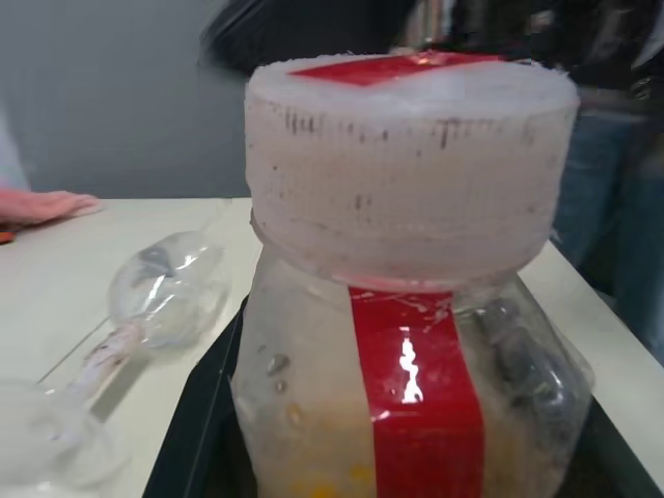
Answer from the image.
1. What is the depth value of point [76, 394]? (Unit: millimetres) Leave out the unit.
249
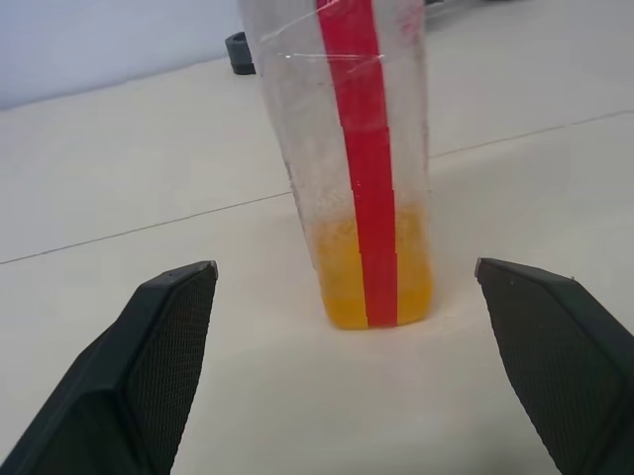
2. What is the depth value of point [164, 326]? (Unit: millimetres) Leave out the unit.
69
